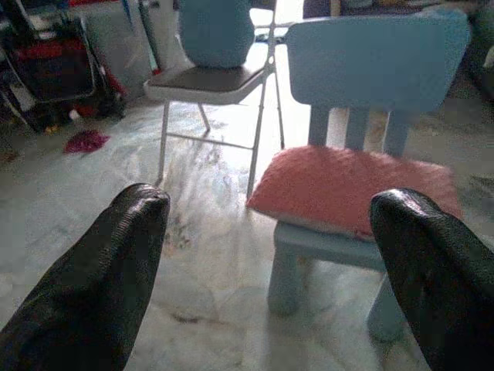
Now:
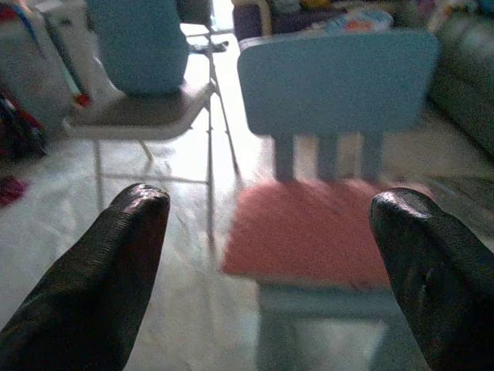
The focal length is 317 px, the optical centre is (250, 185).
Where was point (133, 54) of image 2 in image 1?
[207, 31]
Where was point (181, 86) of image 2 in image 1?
[243, 64]
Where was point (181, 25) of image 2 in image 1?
[251, 9]
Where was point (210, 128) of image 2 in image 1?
[262, 104]
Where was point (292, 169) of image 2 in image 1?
[324, 136]
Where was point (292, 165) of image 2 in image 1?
[324, 133]
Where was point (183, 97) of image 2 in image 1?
[243, 73]
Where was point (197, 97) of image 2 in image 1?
[255, 74]
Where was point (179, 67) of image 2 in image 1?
[243, 45]
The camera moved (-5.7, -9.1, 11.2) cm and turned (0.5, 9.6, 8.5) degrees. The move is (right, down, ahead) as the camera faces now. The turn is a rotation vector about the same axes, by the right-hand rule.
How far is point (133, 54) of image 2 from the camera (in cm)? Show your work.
Match in image 1: (207, 31)
Lens distortion: small
With the camera's turn undone = (207, 31) rotated by (-0.5, -9.6, -8.5) degrees = (128, 40)
Disparity in y = 40 − 54 = -14 px
Pixels from centre = 40 − 185 = -145 px
Depth = (focal length × move down − pixels from centre × move ahead) / disparity = (317 × (-9.1) − (-145) × 11.2) / (-14) = (-2884.7 − (-1624)) / (-14) = -1260.7 / (-14) = 90.0 cm
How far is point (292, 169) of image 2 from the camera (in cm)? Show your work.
Match in image 1: (324, 136)
Lens distortion: small
With the camera's turn undone = (324, 136) rotated by (-0.5, -9.6, -8.5) degrees = (262, 134)
Disparity in y = 134 − 169 = -35 px
Pixels from centre = 134 − 185 = -51 px
Depth = (focal length × move down − pixels from centre × move ahead) / disparity = (317 × (-9.1) − (-51) × 11.2) / (-35) = (-2884.7 − (-571.2)) / (-35) = -2313.5 / (-35) = 66.1 cm
